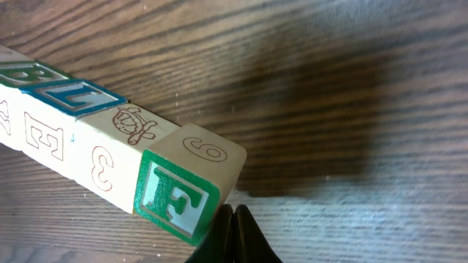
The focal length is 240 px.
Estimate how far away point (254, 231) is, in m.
0.07
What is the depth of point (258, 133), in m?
0.10
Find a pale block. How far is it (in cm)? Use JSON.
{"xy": [118, 131], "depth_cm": 8.7}
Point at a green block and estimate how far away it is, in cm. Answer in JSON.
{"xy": [176, 196], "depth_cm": 8.0}
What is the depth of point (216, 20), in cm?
8.7
